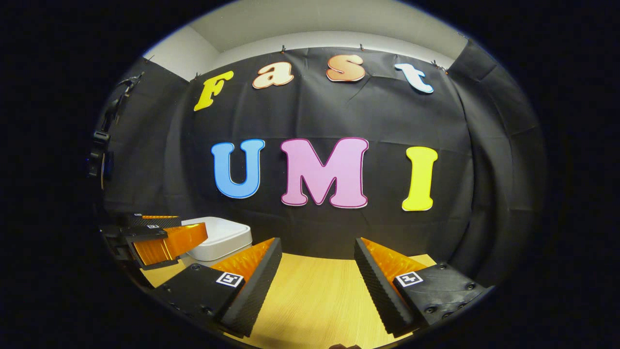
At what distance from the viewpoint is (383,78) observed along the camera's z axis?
582 mm

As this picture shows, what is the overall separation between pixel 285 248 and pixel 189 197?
612 millimetres

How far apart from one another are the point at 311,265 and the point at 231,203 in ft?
1.76

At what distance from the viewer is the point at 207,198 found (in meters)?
0.67

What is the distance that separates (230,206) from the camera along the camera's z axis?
71.1 centimetres

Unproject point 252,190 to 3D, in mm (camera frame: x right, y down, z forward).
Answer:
(-292, 57, 697)

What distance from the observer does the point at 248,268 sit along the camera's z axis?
0.276 ft

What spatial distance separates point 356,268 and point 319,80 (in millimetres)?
1080

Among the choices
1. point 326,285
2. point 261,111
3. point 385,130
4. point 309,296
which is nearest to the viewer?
point 309,296

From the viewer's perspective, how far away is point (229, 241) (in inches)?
12.24

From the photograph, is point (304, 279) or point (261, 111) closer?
point (304, 279)

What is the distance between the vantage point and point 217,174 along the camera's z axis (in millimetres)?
676

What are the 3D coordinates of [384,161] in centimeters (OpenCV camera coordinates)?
(30.6, -8.9, 60.3)

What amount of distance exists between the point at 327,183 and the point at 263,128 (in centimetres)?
43.3

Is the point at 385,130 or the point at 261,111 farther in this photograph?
the point at 261,111

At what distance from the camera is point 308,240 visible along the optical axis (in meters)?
0.68

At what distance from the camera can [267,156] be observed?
2.237ft
